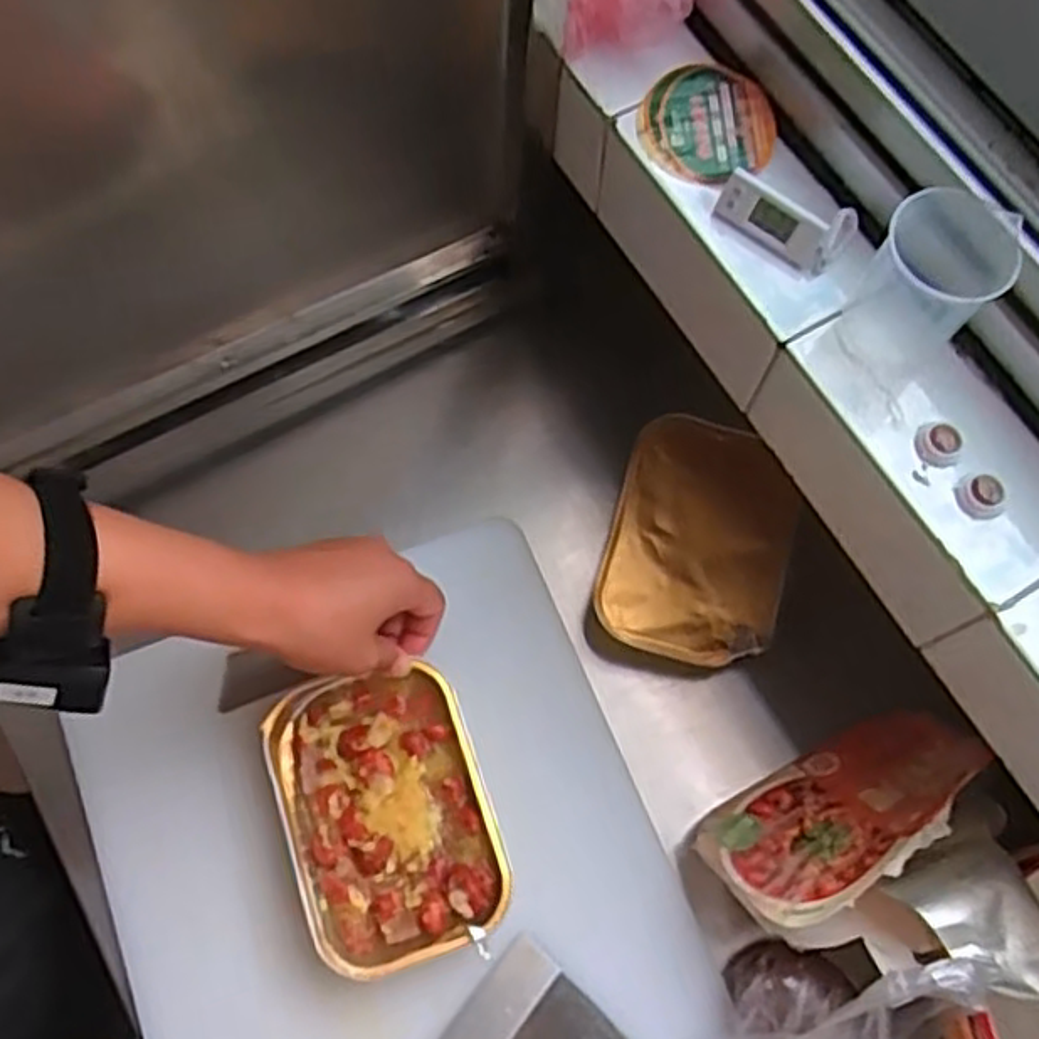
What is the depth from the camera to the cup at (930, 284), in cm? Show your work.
Edges: (978, 198), (885, 381)
True size parallel to the image plane ≈ 9.0 cm
Apparent size = √((978 − 885)² + (381 − 198)²) = 205 px
Focal length ≈ 970 px
Depth = focal length × true size ÷ apparent size = 970 × 9.0 ÷ 205 = 42.6 cm
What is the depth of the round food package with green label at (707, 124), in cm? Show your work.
Edges: (636, 124), (776, 125)
True size parallel to the image plane ≈ 7.1 cm
Apparent size = √((776 − 636)² + (125 − 124)²) = 140 px
Depth = focal length × true size ÷ apparent size = 970 × 7.1 ÷ 140 = 49.2 cm
